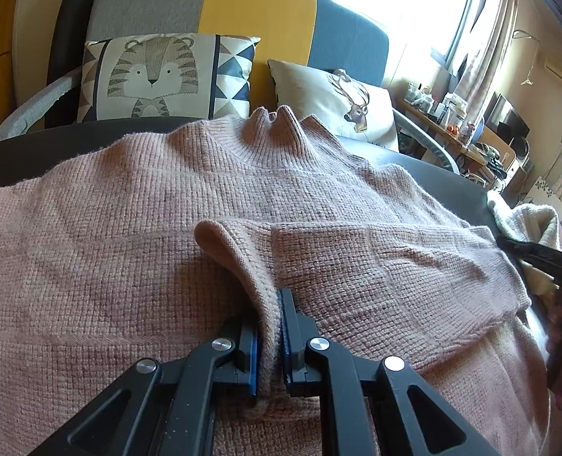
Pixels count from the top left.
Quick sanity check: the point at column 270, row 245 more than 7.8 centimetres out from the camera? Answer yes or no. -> Yes.
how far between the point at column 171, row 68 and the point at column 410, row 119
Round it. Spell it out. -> One hundred twenty-seven centimetres.
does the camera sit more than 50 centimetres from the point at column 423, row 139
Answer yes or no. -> Yes.
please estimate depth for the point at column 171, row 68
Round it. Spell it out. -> Forty-eight centimetres.
